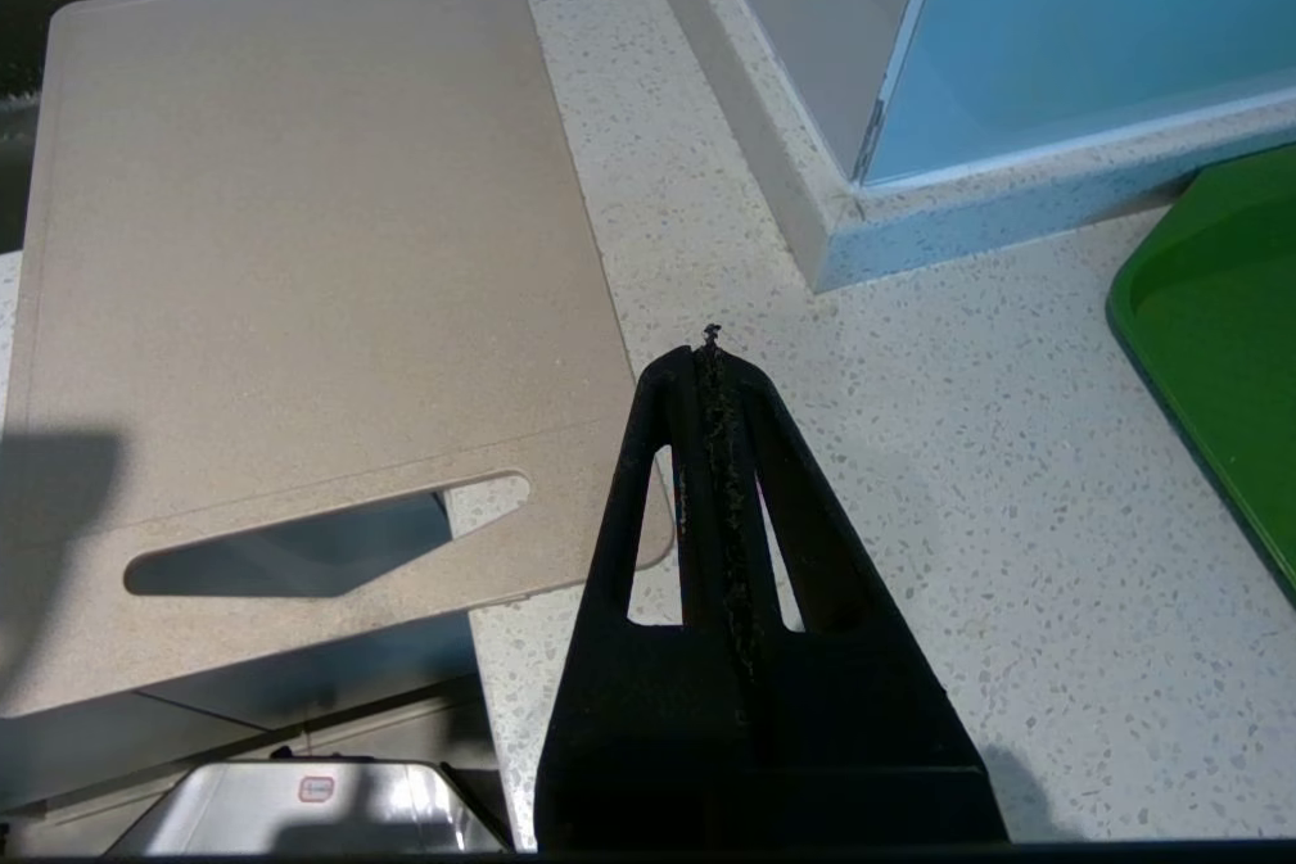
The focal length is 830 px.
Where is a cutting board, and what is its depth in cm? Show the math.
Pixel: (287, 275)
Endpoints: (10, 369), (593, 235)
Size in the image = sqrt((593 - 10)^2 + (369 - 235)^2) = 598 px
Physical size ≈ 26.4 cm
Distance from the camera = focal length * physical size / size in the image = 830 * 26.4 / 598 = 36.6 cm
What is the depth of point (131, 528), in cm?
31.8
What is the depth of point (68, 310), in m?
0.375
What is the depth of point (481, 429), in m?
0.337
